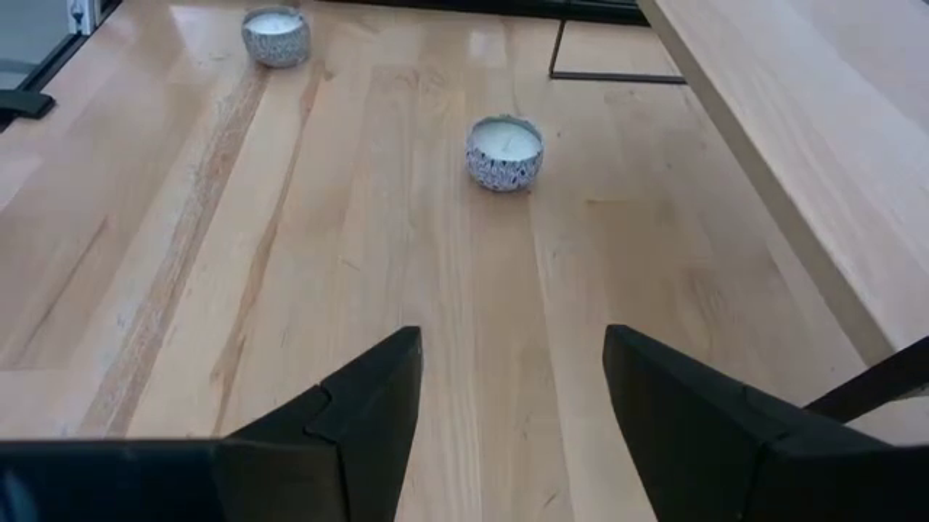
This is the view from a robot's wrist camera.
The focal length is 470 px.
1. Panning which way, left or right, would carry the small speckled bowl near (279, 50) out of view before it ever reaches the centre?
right
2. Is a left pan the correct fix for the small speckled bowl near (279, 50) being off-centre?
yes
